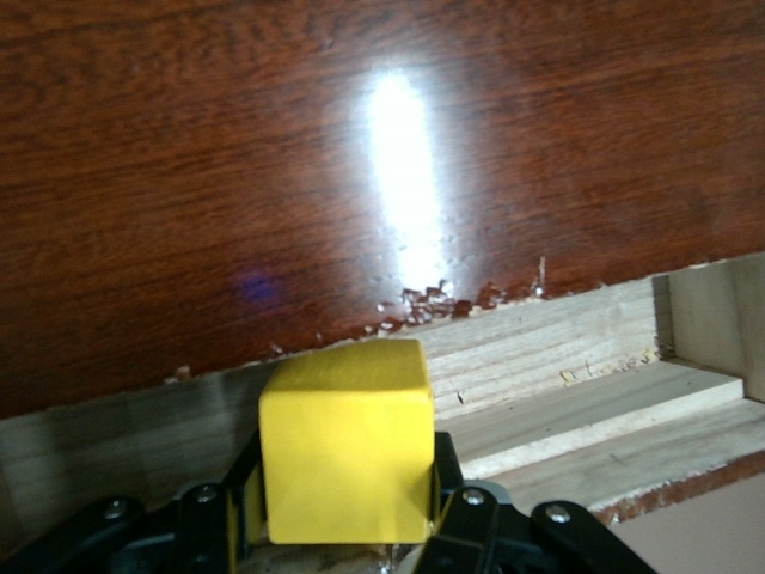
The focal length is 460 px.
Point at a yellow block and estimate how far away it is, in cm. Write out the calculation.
Position in the image: (347, 411)
Opposite edges: (262, 441), (433, 441)
Size in pixels = 433 - 262 = 171 px
Physical size ≈ 4.8 cm
Depth = focal length × physical size / size in pixels = 460 × 4.8 / 171 = 12.9 cm
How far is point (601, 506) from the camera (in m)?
0.15
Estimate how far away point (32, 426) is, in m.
0.18
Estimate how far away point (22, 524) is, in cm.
17.7
